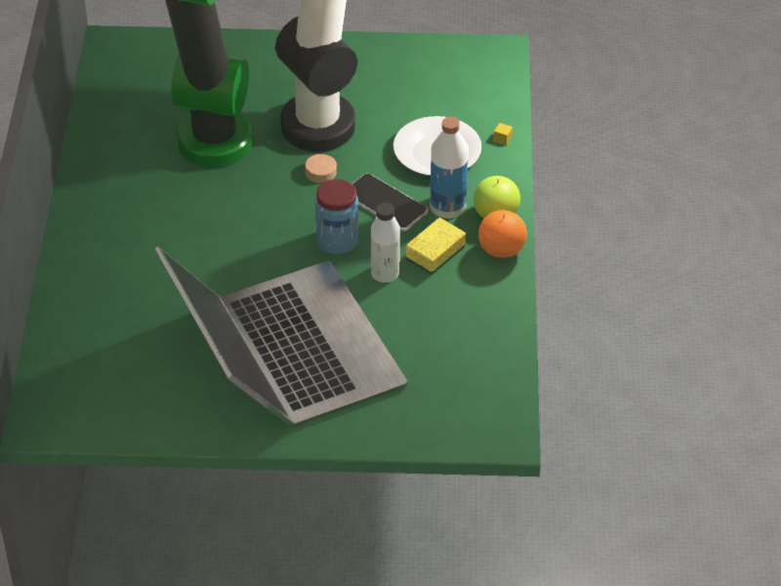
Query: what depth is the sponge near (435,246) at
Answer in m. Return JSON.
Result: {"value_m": 3.54}
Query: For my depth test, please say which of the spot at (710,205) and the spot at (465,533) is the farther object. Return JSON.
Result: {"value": "spot at (710,205)"}
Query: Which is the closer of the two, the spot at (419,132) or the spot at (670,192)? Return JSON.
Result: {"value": "spot at (419,132)"}
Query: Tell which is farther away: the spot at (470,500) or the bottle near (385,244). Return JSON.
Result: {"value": "spot at (470,500)"}
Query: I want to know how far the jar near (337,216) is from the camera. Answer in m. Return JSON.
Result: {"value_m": 3.50}
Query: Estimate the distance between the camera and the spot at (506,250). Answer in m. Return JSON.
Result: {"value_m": 3.52}
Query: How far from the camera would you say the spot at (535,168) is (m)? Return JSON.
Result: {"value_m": 4.74}
